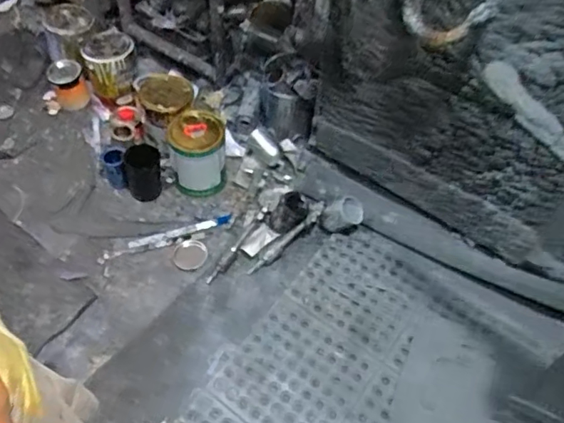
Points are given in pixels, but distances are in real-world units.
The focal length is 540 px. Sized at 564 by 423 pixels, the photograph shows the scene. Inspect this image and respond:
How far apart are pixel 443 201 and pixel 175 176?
31.40 inches

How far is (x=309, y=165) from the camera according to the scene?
5.560ft

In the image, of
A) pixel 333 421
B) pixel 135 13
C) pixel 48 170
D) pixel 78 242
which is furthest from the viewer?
pixel 135 13

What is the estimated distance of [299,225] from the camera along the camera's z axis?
1477mm

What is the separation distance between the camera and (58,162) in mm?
1714

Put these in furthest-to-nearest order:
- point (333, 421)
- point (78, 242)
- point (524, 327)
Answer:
point (78, 242) > point (524, 327) > point (333, 421)

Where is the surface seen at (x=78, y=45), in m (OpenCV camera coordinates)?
(-0.694, -0.567, 1.798)

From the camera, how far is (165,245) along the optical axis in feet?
4.985

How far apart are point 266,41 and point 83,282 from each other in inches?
37.40

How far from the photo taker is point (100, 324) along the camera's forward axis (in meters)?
1.339

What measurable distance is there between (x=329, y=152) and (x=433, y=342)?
0.650 m

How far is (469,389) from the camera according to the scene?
4.177ft

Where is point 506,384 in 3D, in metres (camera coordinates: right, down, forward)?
(0.520, 0.401, 1.268)

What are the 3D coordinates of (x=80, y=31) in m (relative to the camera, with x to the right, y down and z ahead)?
(-0.693, -0.617, 1.807)

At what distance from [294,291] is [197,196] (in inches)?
16.73

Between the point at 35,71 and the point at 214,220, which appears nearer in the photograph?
the point at 214,220

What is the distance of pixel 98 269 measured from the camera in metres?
1.452

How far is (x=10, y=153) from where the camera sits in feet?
5.703

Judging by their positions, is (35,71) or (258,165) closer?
(258,165)

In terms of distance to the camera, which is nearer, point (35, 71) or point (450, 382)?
point (450, 382)

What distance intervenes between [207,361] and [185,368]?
5.5 cm

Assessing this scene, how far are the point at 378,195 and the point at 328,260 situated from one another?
10.72 inches

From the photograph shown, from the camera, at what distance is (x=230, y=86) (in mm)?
1807
